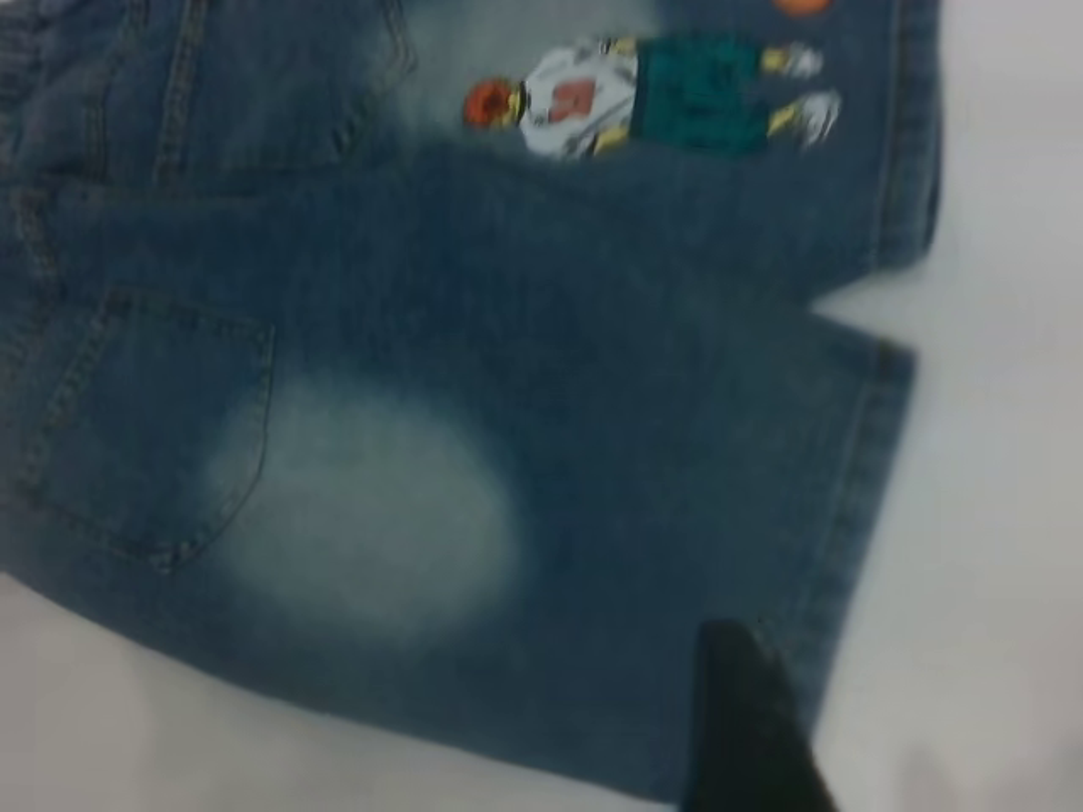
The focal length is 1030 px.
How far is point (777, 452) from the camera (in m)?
0.379
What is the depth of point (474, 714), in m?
0.381
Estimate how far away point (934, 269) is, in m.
0.386
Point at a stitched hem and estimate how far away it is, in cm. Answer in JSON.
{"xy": [907, 198], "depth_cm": 39.8}
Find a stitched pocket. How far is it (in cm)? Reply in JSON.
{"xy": [163, 371], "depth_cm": 46.8}
